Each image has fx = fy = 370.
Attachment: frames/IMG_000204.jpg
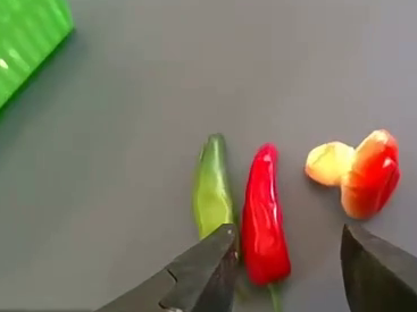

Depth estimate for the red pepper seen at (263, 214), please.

around 11.8 centimetres

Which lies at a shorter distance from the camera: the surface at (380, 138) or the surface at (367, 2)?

the surface at (380, 138)

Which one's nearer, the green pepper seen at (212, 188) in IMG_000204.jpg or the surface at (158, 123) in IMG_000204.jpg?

the green pepper seen at (212, 188) in IMG_000204.jpg

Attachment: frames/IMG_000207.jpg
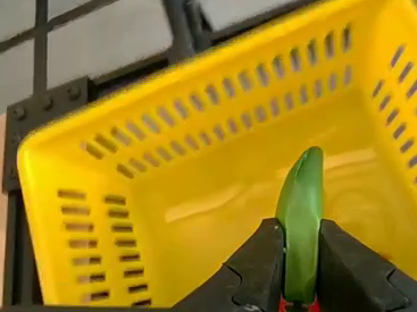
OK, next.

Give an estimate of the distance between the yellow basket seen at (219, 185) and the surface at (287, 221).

around 8.4 centimetres

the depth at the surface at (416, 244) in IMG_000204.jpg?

around 11.5 centimetres

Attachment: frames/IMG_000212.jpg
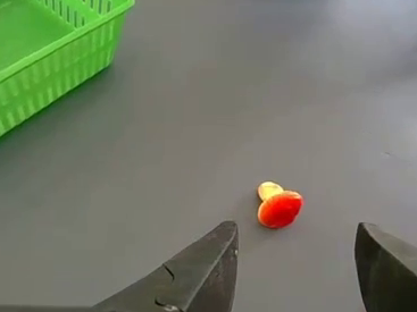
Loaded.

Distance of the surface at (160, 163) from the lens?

around 25.0 centimetres

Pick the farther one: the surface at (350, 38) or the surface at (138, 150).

the surface at (350, 38)

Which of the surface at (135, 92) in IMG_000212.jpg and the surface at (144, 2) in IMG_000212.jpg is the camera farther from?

the surface at (144, 2) in IMG_000212.jpg

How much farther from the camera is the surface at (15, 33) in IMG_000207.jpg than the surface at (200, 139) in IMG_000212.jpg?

150.0 centimetres

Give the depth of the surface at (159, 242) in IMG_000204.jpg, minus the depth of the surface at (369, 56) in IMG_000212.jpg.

-21.7 centimetres

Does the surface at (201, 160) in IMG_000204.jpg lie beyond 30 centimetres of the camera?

no

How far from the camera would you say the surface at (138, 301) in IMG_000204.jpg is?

around 6.2 centimetres

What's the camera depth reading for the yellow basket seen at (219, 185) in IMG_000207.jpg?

around 18.1 centimetres

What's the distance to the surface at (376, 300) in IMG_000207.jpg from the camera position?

around 5.8 centimetres

